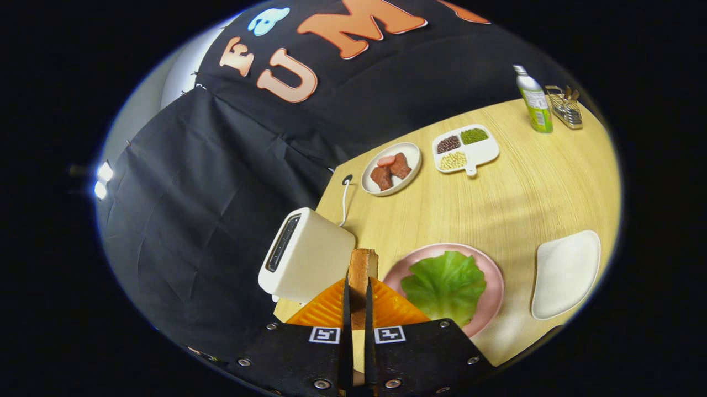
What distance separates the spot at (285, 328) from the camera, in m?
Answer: around 0.061 m
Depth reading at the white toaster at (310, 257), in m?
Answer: around 0.338 m
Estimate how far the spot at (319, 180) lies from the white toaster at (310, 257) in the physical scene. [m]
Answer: around 0.906 m
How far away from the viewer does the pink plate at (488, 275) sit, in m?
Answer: around 0.190 m
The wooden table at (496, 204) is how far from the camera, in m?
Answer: around 0.262 m
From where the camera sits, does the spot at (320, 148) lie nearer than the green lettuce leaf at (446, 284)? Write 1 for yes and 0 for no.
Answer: 0
